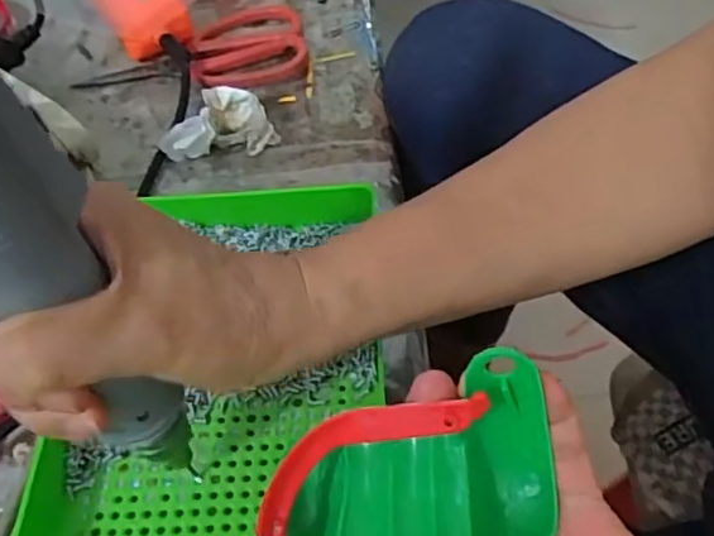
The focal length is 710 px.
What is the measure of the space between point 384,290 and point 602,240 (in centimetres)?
9.4

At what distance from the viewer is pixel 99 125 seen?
1.620 feet

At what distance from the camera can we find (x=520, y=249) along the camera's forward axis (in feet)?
0.879

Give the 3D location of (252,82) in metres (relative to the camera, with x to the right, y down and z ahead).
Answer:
(-0.072, -0.127, 0.486)

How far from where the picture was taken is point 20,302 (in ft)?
0.635

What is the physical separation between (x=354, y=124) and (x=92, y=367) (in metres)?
0.304

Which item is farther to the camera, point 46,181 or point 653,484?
point 653,484

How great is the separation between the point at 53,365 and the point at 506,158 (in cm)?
18.8

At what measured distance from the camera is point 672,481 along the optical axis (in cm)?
47.7

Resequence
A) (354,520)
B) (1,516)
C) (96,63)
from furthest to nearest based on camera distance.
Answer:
1. (96,63)
2. (1,516)
3. (354,520)

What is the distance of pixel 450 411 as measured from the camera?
0.776ft

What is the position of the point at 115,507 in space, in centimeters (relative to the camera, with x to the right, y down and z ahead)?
(-10.5, 10.4, 30.9)

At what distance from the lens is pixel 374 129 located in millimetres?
459

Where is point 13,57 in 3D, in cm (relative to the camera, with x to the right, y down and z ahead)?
(-24.6, -15.0, 50.9)

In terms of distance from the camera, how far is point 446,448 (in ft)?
0.810

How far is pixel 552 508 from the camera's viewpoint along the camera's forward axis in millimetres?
243

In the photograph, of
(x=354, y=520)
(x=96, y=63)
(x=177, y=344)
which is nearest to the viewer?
(x=177, y=344)

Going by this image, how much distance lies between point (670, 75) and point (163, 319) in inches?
8.64

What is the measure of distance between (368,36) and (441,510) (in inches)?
15.00

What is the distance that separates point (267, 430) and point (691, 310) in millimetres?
254

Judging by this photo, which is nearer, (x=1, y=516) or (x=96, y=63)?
(x=1, y=516)

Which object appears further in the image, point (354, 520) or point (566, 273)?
point (566, 273)

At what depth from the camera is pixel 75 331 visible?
0.190 meters
